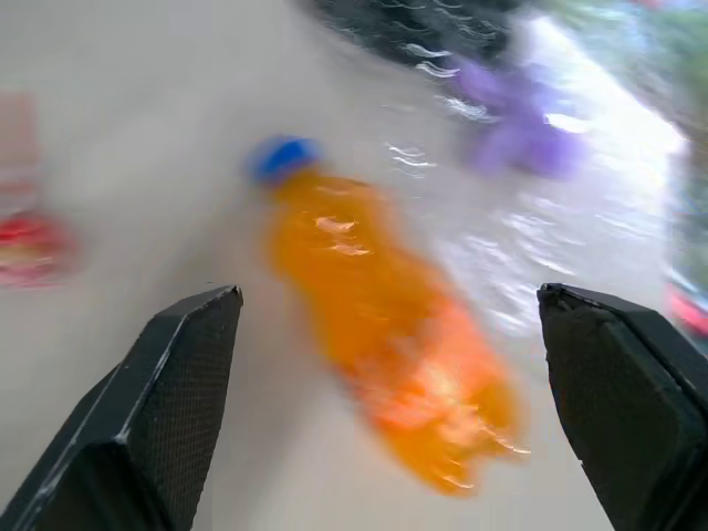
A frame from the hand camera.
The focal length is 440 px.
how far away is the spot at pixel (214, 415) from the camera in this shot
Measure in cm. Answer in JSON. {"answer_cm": 8.0}
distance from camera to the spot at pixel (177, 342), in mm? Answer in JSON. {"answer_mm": 68}
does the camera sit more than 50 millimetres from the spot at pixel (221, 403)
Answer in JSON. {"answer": true}
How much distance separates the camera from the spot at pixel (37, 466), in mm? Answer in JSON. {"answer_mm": 55}
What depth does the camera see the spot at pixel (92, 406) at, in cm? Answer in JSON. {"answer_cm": 5.9}
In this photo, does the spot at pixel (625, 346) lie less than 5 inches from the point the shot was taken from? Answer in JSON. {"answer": true}
